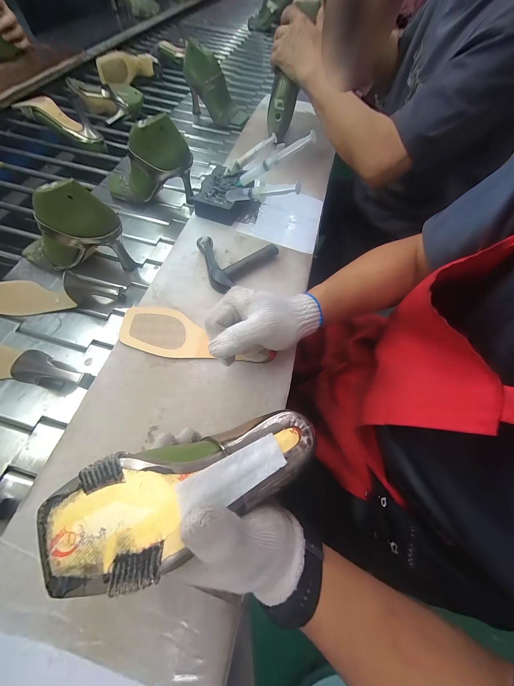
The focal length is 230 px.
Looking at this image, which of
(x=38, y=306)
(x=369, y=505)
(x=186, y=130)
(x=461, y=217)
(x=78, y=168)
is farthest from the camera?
(x=186, y=130)

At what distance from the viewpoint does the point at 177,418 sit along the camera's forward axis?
0.934ft

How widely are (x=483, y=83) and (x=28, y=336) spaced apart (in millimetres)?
831

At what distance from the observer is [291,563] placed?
0.184 m

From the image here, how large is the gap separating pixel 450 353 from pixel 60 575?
344 millimetres

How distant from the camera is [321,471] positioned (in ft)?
1.285

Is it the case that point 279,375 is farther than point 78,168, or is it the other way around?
point 78,168

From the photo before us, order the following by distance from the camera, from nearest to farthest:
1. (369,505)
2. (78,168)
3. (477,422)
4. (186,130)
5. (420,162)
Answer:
(477,422), (369,505), (420,162), (78,168), (186,130)

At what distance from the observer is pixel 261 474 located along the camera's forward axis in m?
0.186

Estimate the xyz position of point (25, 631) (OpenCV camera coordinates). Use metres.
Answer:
(-0.204, 0.255, 0.199)

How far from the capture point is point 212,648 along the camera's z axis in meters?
0.202

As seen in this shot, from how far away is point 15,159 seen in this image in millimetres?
608

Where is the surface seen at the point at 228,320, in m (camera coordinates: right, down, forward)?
(-0.032, -0.025, 0.257)

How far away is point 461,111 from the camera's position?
0.377 metres

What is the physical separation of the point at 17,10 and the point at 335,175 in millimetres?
2033

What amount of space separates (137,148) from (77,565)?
2.039 ft

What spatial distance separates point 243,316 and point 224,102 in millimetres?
888

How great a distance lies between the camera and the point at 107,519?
0.151 metres

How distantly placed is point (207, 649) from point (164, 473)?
0.185m

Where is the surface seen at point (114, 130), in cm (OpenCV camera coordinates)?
(-44.0, -65.9, 70.2)

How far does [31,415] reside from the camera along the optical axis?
1.063ft

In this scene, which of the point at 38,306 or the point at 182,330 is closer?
the point at 182,330

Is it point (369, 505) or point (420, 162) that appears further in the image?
point (420, 162)
